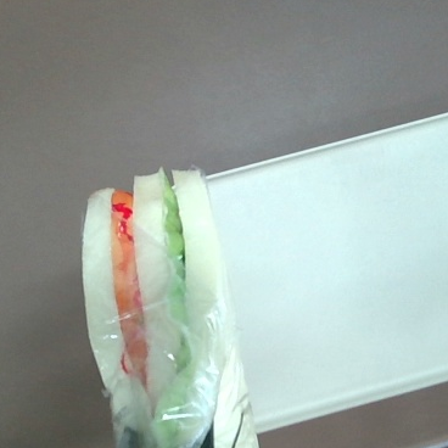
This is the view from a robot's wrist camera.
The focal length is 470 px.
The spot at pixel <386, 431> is 0.0 cm above the tabletop.
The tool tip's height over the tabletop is 30.9 cm.
